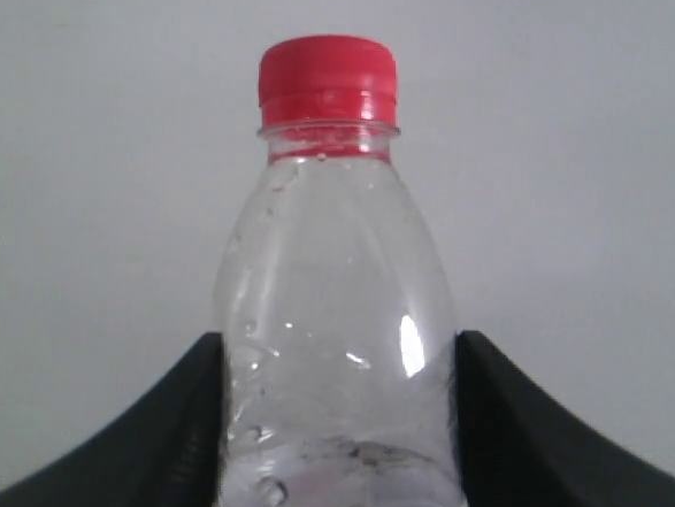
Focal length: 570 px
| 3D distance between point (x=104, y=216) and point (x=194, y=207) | 3.8 cm. |
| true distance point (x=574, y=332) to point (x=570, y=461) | 14.6 cm. |
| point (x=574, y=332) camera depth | 20.9 cm. |
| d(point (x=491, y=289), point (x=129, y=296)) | 14.5 cm. |
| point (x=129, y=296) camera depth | 23.6 cm. |
